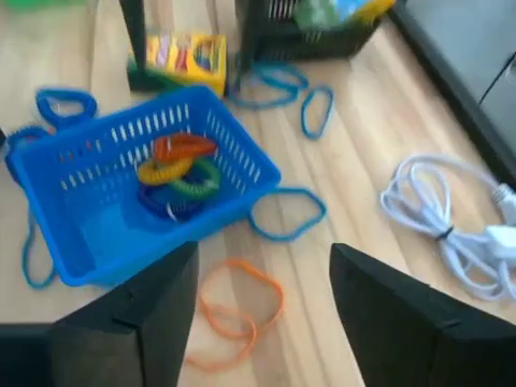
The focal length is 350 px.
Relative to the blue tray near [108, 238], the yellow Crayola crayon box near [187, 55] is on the right in the image.
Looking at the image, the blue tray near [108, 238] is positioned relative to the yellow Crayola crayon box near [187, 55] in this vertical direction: down.
